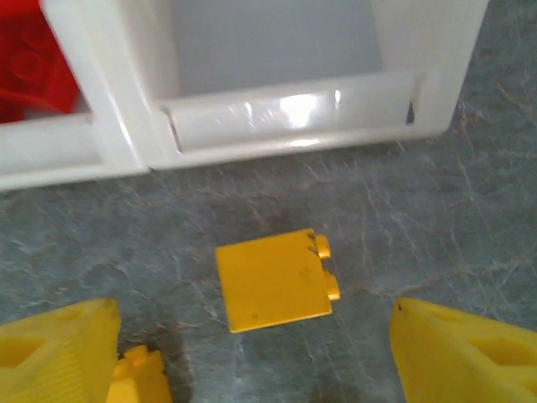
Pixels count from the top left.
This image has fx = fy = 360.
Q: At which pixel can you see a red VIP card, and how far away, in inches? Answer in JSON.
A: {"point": null, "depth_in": null}
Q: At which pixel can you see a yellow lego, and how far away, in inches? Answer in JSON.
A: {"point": [273, 279], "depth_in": 5.2}
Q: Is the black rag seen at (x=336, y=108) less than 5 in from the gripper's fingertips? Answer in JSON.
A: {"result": null}
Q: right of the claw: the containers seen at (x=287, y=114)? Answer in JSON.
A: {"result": true}
